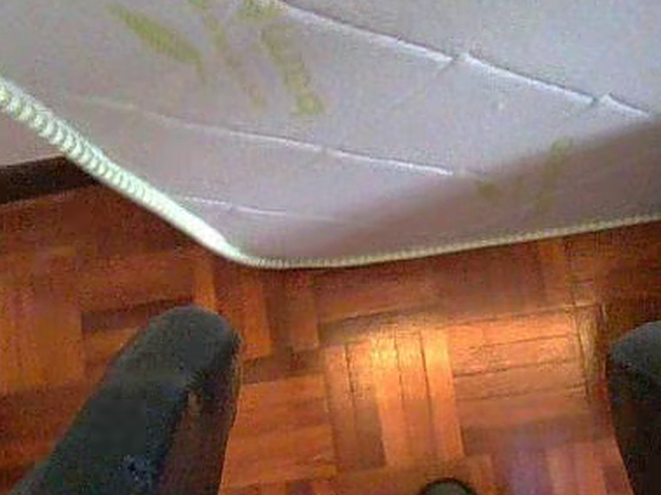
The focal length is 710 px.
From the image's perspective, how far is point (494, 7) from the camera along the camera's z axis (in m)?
0.27

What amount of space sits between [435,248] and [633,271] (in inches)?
7.67

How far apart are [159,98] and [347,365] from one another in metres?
0.44

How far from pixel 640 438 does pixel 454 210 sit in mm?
461

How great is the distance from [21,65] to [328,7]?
0.12 m

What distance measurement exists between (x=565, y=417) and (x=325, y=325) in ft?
0.83

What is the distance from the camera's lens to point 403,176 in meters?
0.46

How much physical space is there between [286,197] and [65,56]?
21.3 cm

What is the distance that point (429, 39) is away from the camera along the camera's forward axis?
0.29 m

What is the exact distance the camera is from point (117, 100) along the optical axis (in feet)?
1.03

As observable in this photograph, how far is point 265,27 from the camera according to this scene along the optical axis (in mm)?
269

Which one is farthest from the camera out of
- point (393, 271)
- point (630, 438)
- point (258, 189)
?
point (393, 271)

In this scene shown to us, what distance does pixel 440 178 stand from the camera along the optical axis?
0.47 meters

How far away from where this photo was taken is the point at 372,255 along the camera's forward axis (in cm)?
66.6

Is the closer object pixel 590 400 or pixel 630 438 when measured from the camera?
pixel 630 438

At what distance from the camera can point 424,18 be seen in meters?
0.28

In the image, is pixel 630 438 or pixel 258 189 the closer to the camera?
pixel 630 438

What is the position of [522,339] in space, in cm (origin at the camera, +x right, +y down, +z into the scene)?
(19.0, 8.9, 67.6)

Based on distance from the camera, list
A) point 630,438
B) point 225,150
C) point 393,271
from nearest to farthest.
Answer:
point 630,438 < point 225,150 < point 393,271

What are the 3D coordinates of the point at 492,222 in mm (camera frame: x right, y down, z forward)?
(138, -21, 588)

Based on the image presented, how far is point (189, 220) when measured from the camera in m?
0.50

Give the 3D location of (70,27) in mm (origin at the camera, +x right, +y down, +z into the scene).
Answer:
(-90, -76, 259)

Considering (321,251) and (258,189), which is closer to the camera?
(258,189)
